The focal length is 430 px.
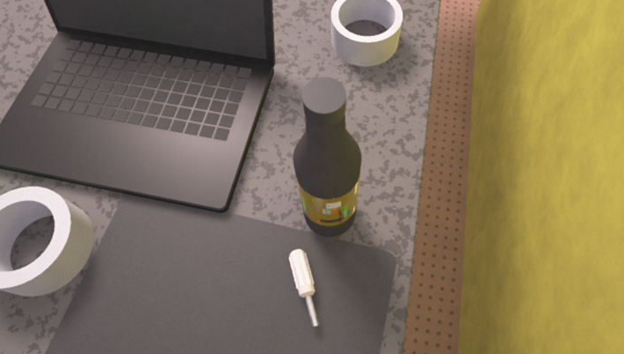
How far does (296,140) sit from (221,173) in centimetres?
10.1

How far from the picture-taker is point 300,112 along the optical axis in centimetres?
56.4

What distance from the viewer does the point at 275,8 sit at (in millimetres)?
642

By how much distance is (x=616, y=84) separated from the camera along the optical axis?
0.527 meters

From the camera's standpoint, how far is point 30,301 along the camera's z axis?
48.2cm

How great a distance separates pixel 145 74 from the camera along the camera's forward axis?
58.5 cm

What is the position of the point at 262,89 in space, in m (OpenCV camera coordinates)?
(-0.064, -0.114, 0.565)

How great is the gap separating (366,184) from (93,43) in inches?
16.74

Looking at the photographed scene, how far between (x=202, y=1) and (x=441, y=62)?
1.108 m

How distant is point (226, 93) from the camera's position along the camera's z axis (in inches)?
22.19

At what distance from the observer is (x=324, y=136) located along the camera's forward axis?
31.4 centimetres

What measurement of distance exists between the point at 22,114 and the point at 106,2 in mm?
179

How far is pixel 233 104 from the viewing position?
1.825 feet

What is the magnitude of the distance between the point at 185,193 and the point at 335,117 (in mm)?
276

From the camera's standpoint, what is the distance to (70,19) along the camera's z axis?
1.982 feet

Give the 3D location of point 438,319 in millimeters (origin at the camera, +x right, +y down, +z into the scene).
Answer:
(328, 368, 1122)

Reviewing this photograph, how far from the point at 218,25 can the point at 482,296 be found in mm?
782

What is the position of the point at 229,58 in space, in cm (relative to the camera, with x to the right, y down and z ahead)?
(-11.1, -16.0, 58.8)
